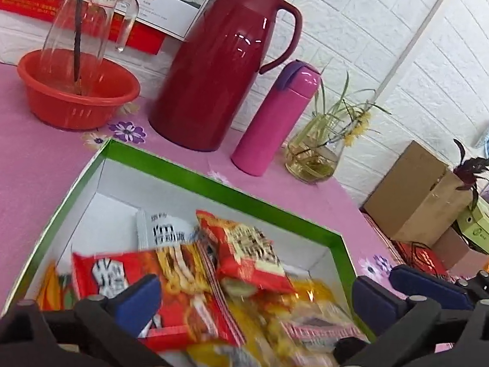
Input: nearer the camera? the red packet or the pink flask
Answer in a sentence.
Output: Of the red packet and the pink flask, the lower depth value goes to the red packet.
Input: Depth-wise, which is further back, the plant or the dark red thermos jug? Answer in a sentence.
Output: Seen from the camera, of the plant and the dark red thermos jug the further one is the plant.
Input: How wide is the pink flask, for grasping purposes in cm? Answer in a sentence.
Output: To fit around the pink flask, the fingers should spread 6.2cm.
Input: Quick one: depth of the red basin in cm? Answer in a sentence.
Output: From the lens, the red basin is about 32.0cm away.
